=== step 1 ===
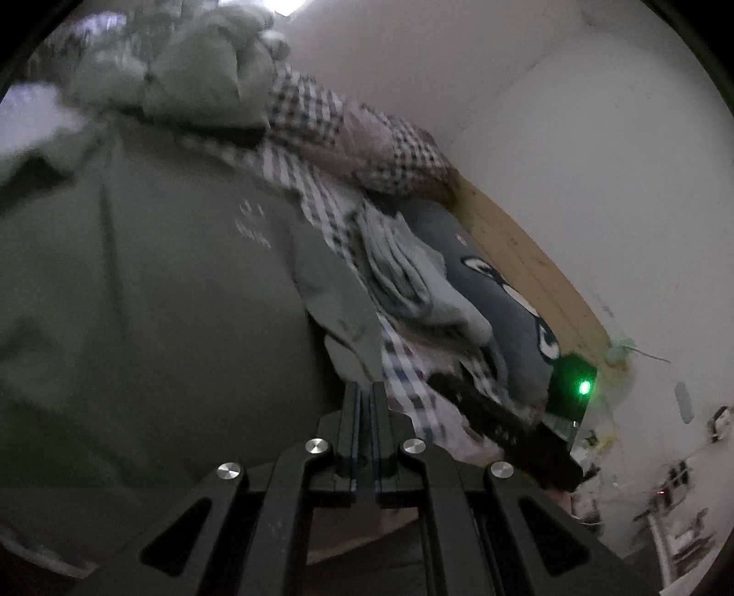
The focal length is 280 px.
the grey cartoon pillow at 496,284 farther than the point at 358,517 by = 56 centimeters
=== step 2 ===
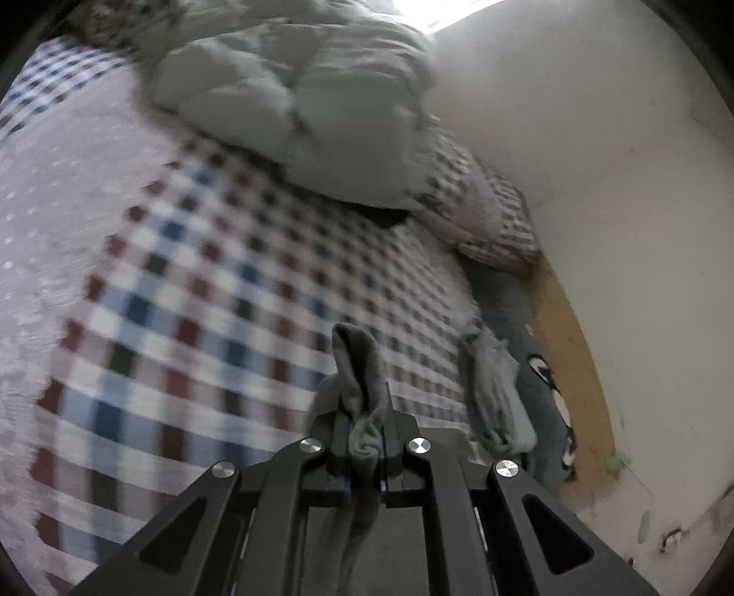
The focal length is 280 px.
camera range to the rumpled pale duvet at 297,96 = 31 centimeters
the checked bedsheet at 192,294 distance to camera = 22 centimeters
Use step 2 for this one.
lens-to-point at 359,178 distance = 36 centimeters
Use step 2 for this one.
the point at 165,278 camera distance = 21 centimeters
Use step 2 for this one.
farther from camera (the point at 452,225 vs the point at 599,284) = the point at 599,284
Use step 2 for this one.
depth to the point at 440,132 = 74 centimeters
